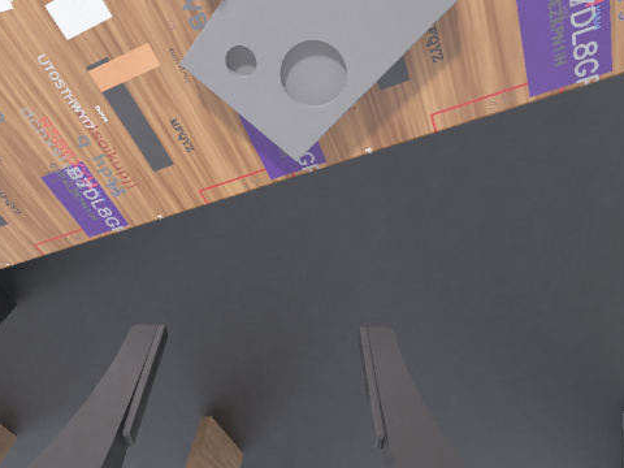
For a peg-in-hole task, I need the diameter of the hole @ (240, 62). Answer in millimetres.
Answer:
19 mm
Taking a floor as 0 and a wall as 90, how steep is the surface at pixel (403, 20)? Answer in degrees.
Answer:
0°
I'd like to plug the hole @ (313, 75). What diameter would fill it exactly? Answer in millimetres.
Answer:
40 mm
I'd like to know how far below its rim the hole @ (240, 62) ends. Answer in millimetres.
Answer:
6 mm
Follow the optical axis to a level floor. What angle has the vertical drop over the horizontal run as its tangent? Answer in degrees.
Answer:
53°
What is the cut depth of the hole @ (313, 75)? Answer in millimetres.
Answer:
5 mm
